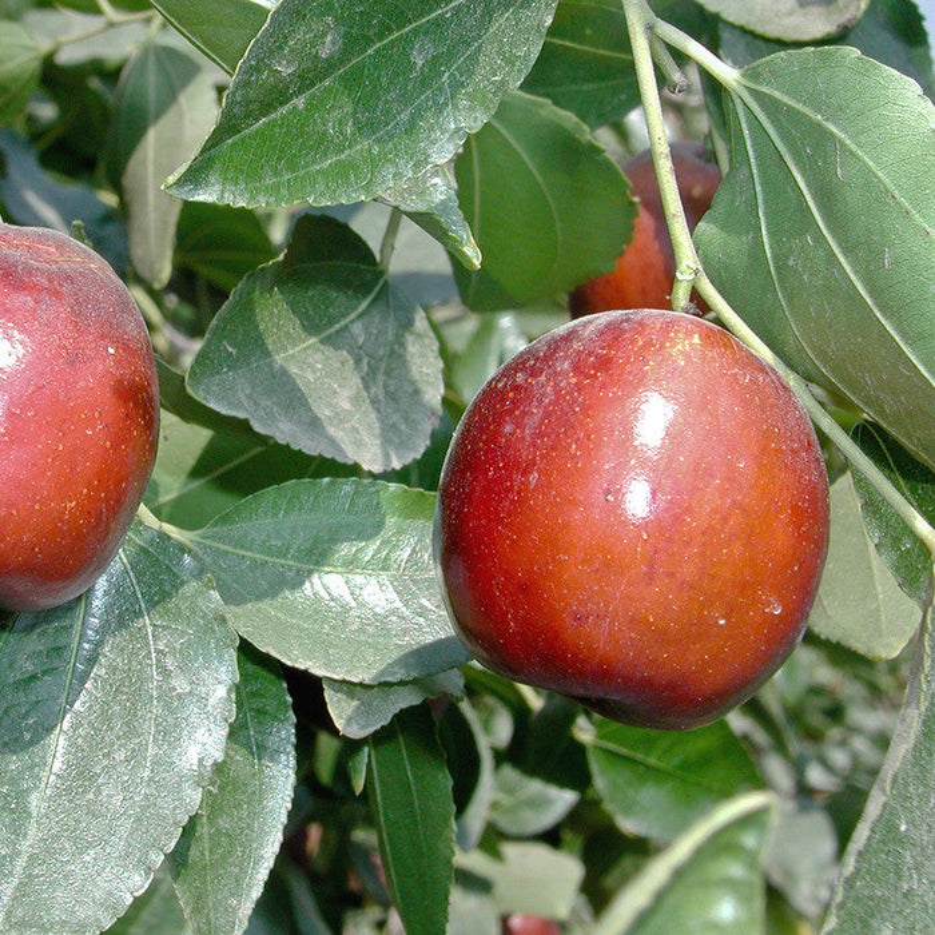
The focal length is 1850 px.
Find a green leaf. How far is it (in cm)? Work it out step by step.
Location: (335, 579)
Edge pixels: (213, 522), (466, 653)
Size in the image = sqrt((466 - 213)^2 + (653 - 522)^2) = 285 px
Real size ≈ 2.9 cm
Distance from the camera = focal length * real size / size in the image = 1850 * 2.9 / 285 = 18.8 cm
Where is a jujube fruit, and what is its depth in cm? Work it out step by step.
Location: (632, 518)
Edge pixels: (620, 314), (648, 723)
Size in the image = sqrt((648 - 620)^2 + (723 - 314)^2) = 410 px
Real size ≈ 3.6 cm
Distance from the camera = focal length * real size / size in the image = 1850 * 3.6 / 410 = 16.2 cm
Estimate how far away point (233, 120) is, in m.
0.160
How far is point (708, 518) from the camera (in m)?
0.159
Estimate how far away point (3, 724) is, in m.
0.169
